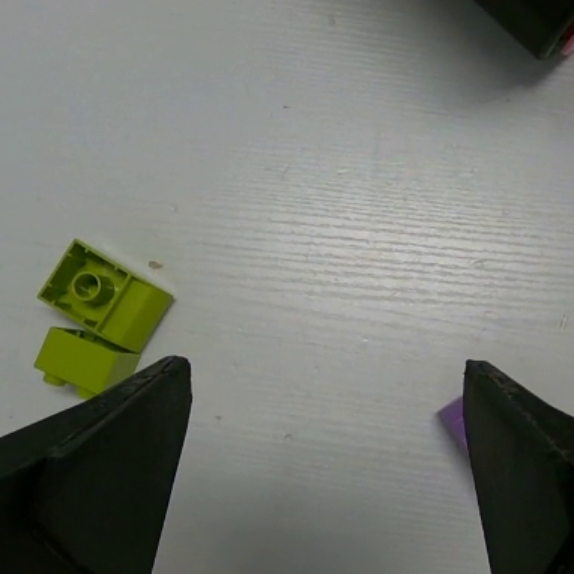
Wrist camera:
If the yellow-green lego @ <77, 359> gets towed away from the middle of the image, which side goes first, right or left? Left
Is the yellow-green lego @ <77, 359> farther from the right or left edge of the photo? Right
